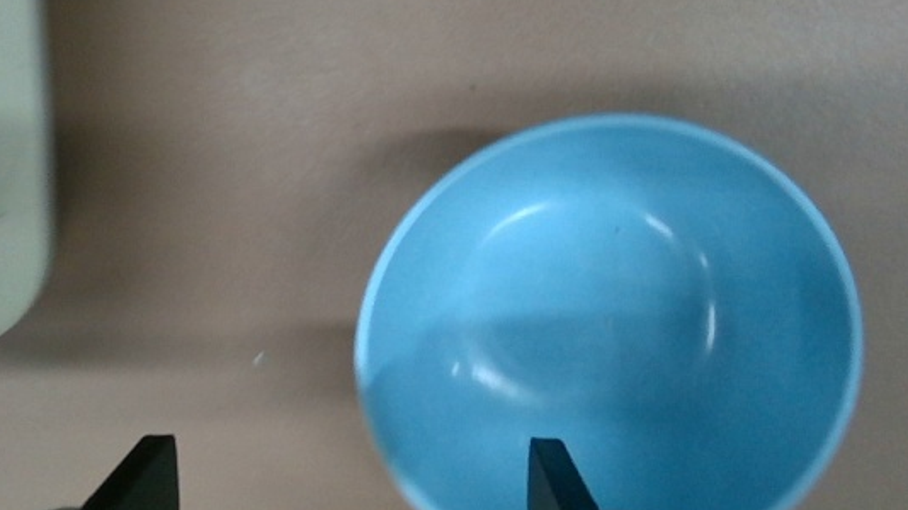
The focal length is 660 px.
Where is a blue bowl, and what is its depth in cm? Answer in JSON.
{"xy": [616, 286], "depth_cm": 21.9}
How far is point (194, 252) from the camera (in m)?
0.231
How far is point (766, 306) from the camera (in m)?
0.201
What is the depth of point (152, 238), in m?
0.230
